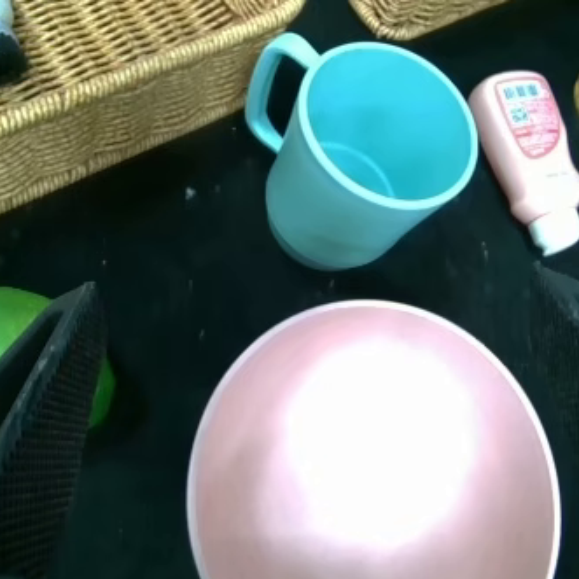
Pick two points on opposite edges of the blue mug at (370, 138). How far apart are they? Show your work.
True size ≈ 8.7 cm
Endpoints: (277, 160), (471, 116)
Size in the image = √((471 - 277)² + (160 - 116)²) = 199 px
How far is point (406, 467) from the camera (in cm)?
27.5
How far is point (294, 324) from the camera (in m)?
0.22
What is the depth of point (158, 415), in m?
0.27
